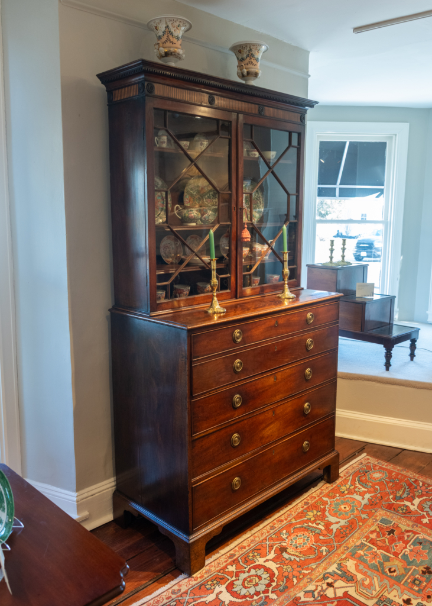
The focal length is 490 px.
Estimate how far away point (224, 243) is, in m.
2.318
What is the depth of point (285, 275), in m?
2.471
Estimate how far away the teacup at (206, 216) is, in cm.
222.1
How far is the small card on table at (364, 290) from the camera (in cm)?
372.5
